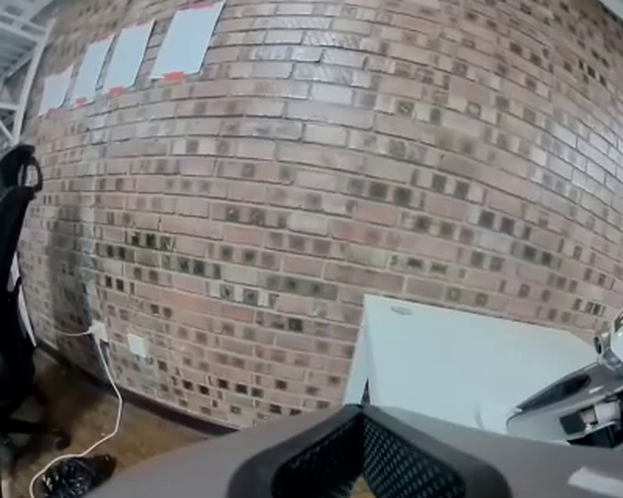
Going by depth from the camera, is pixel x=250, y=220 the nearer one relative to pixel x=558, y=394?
No
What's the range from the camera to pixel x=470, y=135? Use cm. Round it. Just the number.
55
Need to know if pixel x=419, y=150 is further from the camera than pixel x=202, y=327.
No
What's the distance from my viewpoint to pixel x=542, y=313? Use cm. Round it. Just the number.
55
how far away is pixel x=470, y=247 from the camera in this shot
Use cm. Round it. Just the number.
58
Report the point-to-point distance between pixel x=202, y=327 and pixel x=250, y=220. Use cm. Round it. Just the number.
40
